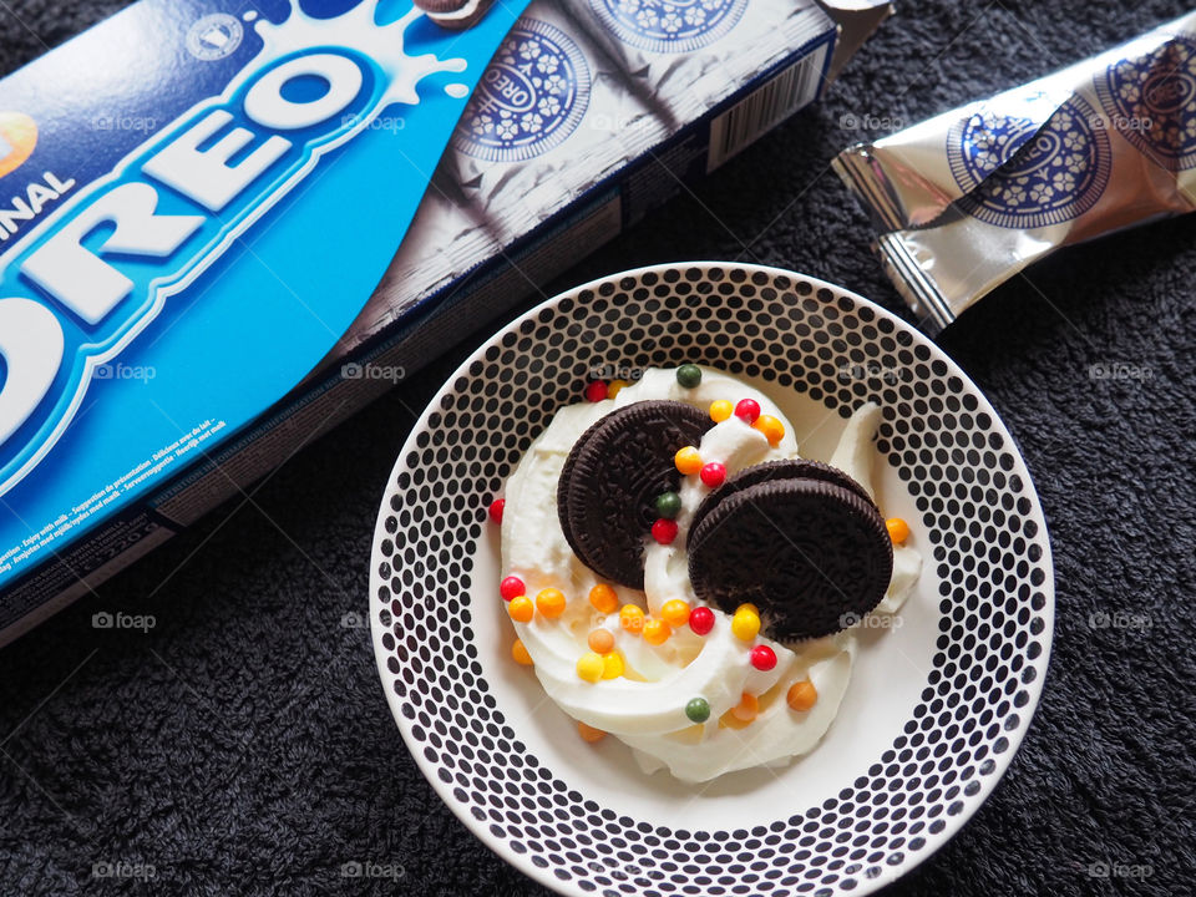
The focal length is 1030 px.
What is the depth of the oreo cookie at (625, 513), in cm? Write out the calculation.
Opposite edges: (672, 400), (598, 576)
Actual size ≈ 4.3 cm
Size in pixels = √((672 - 598)² + (576 - 400)²) = 191 px
Depth = focal length · actual size / size in pixels = 1030 · 4.3 / 191 = 23.2 cm
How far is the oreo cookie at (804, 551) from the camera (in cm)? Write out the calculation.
Opposite edges: (688, 560), (894, 560)
Actual size ≈ 4.5 cm
Size in pixels = 894 - 688 = 206 px
Depth = focal length · actual size / size in pixels = 1030 · 4.5 / 206 = 22.5 cm
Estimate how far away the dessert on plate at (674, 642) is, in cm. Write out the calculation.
Opposite edges: (688, 363), (688, 783)
Actual size ≈ 9.5 cm
Size in pixels = 783 - 363 = 420 px
Depth = focal length · actual size / size in pixels = 1030 · 9.5 / 420 = 23.3 cm
